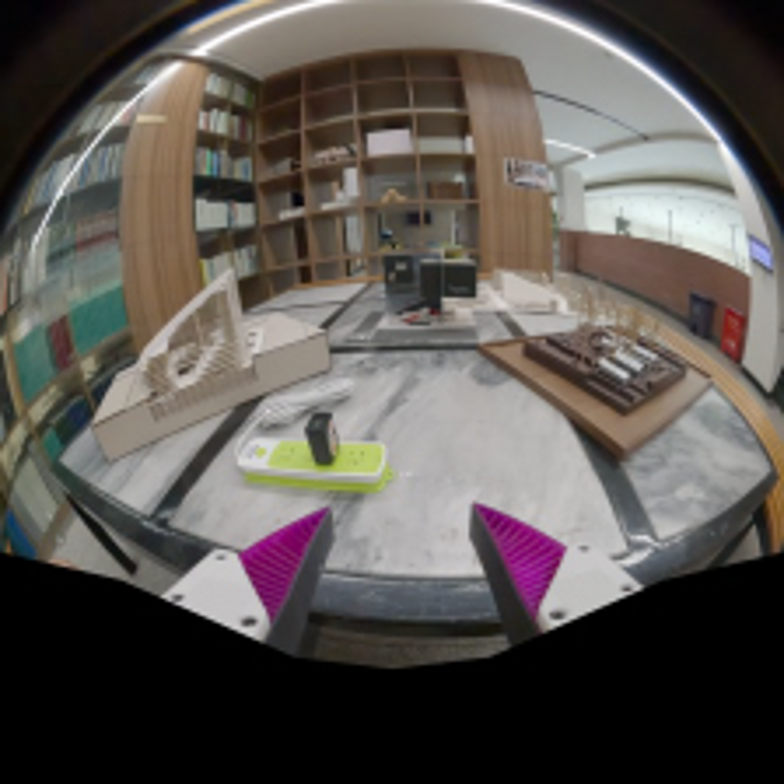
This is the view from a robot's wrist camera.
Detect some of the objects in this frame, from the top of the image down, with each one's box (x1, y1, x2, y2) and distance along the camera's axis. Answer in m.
white box: [368, 130, 413, 158]; 2.221 m
white box: [420, 136, 466, 154]; 3.878 m
white box: [343, 168, 360, 196]; 2.409 m
black box: [385, 256, 416, 294]; 0.929 m
black box: [441, 259, 476, 298]; 0.781 m
black box: [420, 259, 444, 312]; 0.786 m
white architectural model: [91, 270, 329, 458]; 0.491 m
white architectural model: [494, 270, 567, 312]; 1.138 m
brown architectural model: [522, 326, 686, 413]; 0.464 m
black box: [304, 413, 340, 466]; 0.326 m
green white power strip: [238, 438, 392, 494]; 0.345 m

